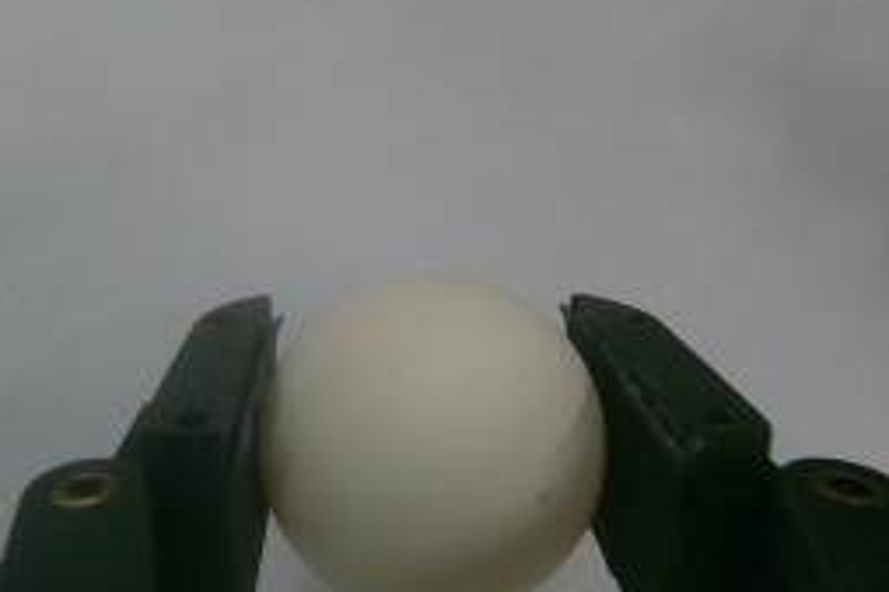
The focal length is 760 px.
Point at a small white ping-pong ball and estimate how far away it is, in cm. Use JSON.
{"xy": [432, 429], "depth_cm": 6.8}
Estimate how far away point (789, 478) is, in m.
0.060
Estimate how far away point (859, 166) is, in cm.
26.2
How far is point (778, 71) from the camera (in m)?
0.287
